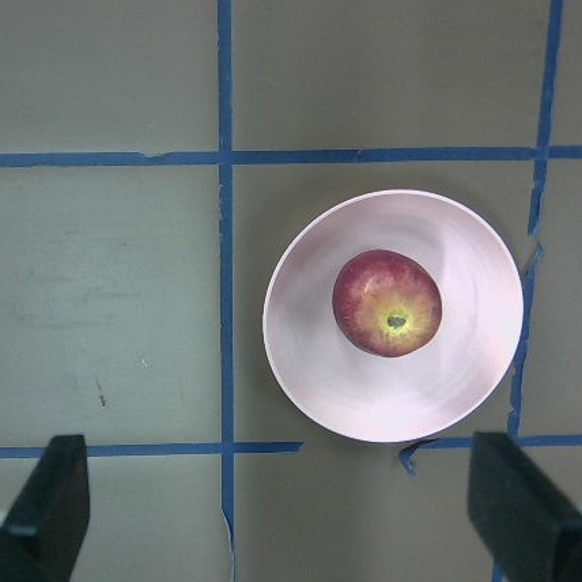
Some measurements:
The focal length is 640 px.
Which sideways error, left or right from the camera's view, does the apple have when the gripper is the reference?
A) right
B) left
A

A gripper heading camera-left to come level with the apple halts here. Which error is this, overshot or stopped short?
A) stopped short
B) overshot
B

